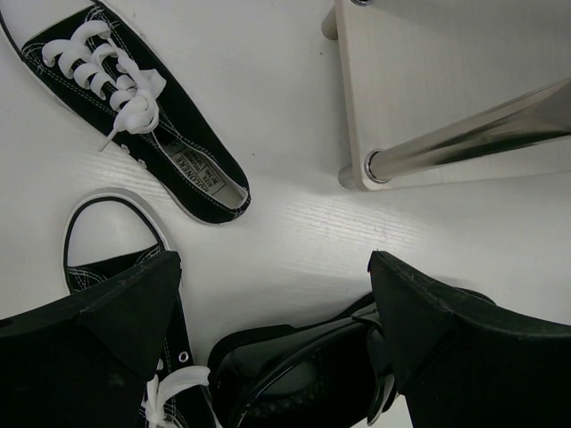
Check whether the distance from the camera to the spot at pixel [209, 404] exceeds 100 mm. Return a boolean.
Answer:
true
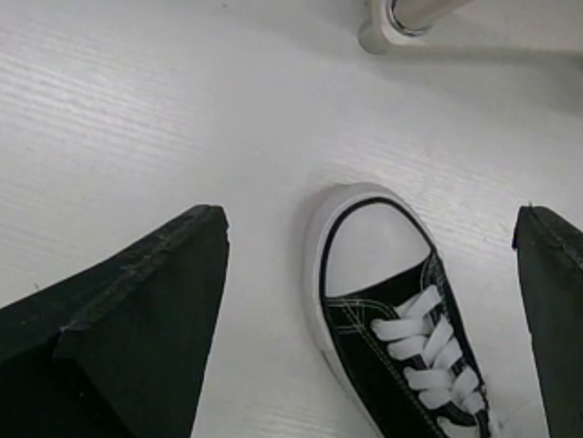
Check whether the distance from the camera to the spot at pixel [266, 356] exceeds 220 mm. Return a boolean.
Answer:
true
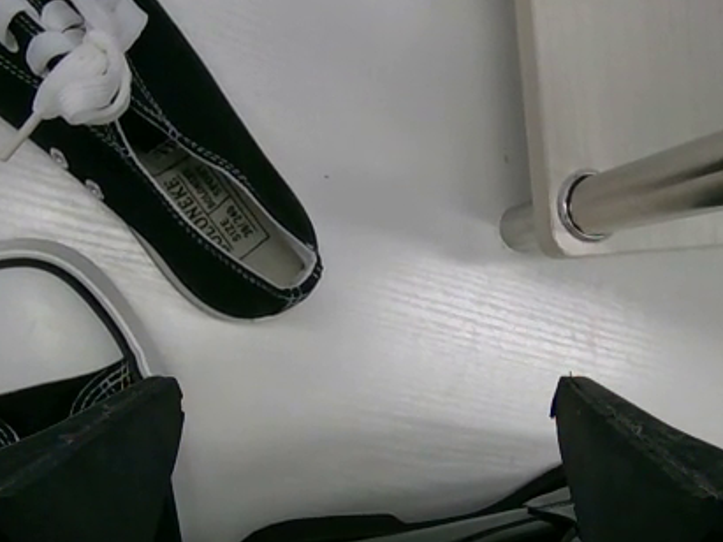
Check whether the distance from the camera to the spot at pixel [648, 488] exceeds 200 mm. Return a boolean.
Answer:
false
